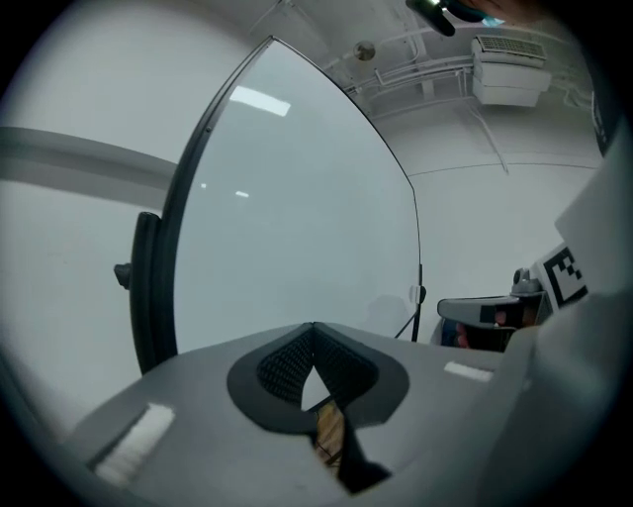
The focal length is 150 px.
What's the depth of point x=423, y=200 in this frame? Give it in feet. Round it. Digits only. 4
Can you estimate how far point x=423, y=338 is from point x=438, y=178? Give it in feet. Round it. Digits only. 5
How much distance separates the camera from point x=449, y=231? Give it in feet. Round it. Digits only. 4
